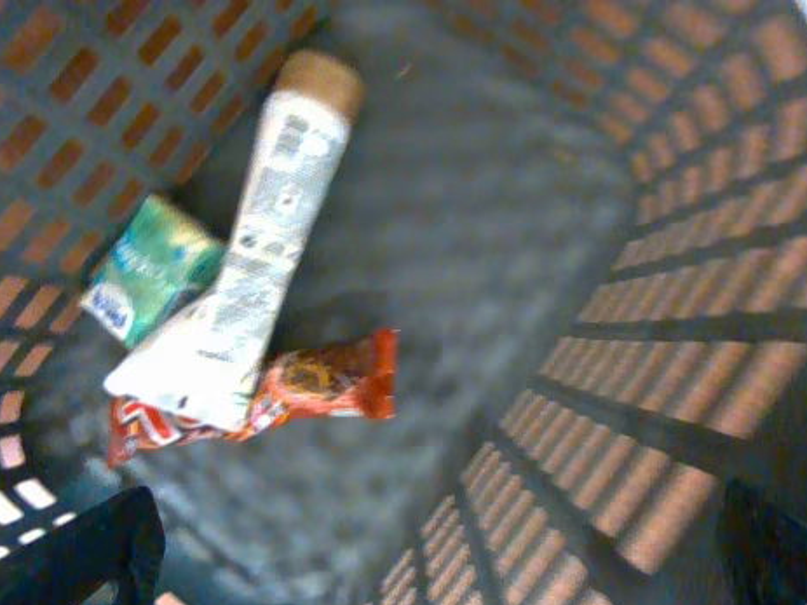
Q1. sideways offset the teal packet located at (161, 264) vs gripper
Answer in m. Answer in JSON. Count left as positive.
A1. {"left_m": 0.149}

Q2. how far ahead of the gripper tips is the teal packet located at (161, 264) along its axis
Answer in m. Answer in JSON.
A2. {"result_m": 0.207}

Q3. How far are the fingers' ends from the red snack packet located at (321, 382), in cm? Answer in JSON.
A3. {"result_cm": 21.9}

